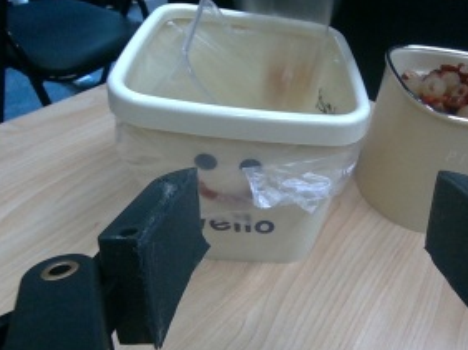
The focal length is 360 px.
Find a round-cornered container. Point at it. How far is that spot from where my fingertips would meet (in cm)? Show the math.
Where the fingertips would meet: at (314, 203), depth ≈ 11.2 cm
Round-cornered container: at (273, 156), depth ≈ 21.5 cm
Ahead = object depth - fingertip depth = 21.5 - 11.2 = 10.3 cm
Right of the fingertips ≈ -1.5 cm
Down from the fingertips ≈ -2.2 cm
Total distance = sqrt(ahead^2 + right^2 + down^2) = sqrt(10.3^2 + (-1.5)^2 + (-2.2)^2) = 10.6 cm
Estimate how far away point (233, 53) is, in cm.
32.2
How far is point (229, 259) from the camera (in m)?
0.30
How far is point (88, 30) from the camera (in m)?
0.95
